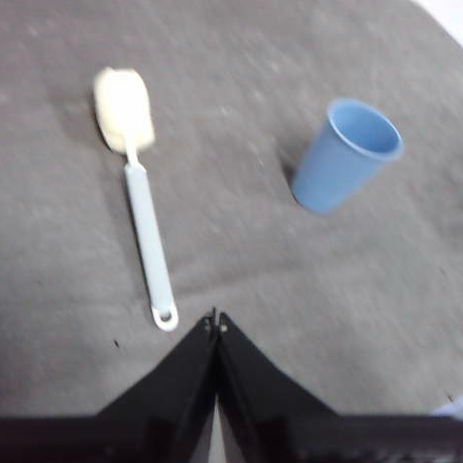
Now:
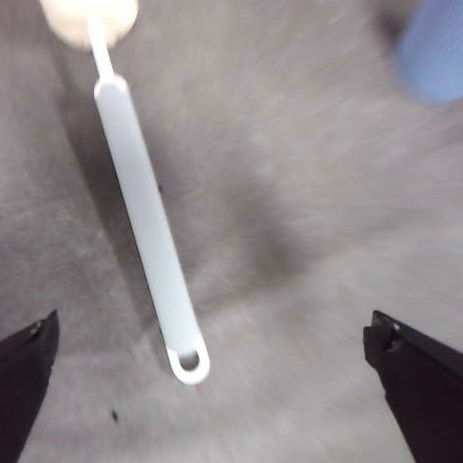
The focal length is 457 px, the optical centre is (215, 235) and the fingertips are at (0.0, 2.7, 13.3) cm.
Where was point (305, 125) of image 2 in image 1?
[240, 210]
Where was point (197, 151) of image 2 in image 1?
[177, 213]
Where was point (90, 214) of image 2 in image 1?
[112, 235]
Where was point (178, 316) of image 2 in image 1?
[162, 291]
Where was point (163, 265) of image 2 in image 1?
[156, 262]
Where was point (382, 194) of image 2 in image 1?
[281, 250]
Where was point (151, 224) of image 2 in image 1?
[152, 240]
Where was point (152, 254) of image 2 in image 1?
[150, 256]
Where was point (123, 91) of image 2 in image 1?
[143, 171]
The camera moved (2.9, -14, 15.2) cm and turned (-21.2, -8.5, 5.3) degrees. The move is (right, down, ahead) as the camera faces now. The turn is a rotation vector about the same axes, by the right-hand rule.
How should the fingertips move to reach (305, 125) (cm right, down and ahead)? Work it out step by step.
Match in image 1: (240, 210)
Lens distortion: small
Without the rotation = (240, 210) rotated by (21.2, 8.5, -5.3) degrees = (304, 20)
Disparity in y = 20 − 125 = -105 px
Pixels from centre = 20 − 235 = -215 px
Depth = (focal length × move down − pixels from centre × move ahead) / disparity = (457 × (-14) − (-215) × 15.2) / (-105) = (-6398 − (-3268)) / (-105) = -3130 / (-105) = 29.8 cm
Right of the camera = (x − centre x) × depth / focal length = (305 − 215) × 29.8 / 457 = 5.9 cm
Down from the camera = (y − centre y) × depth / focal length = (125 − 235) × 29.8 / 457 = -7.2 cm
From the fingertips = (right, down, depth) − fingertips = (5.9, -7.2, 29.8) − (0.0, 2.7, 13.3) = (5.9, -9.9, 16.5) cm
If I closed now, would that point be between the fingertips? no
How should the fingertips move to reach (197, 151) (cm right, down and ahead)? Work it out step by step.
Match in image 1: (177, 213)
Lens distortion: small
Without the rotation = (177, 213) rotated by (21.2, 8.5, -5.3) degrees = (235, 33)
Disparity in y = 33 − 151 = -118 px
Pixels from centre = 33 − 235 = -202 px
Depth = (focal length × move down − pixels from centre × move ahead) / disparity = (457 × (-14) − (-202) × 15.2) / (-118) = (-6398 − (-3070.4)) / (-118) = -3327.6 / (-118) = 28.2 cm
Right of the camera = (x − centre x) × depth / focal length = (197 − 215) × 28.2 / 457 = -1.1 cm
Down from the camera = (y − centre y) × depth / focal length = (151 − 235) × 28.2 / 457 = -5.2 cm
From the fingertips = (right, down, depth) − fingertips = (-1.1, -5.2, 28.2) − (0.0, 2.7, 13.3) = (-1.1, -7.9, 14.9) cm
If I closed now, would that point be between the fingertips? no
